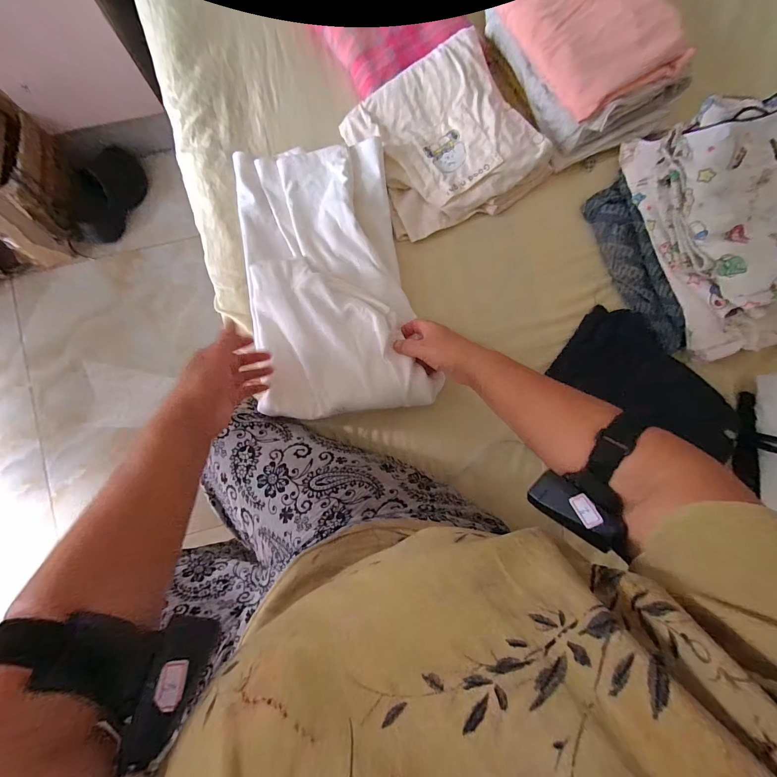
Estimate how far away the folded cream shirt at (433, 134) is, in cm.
53.6
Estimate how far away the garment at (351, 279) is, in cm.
48.8
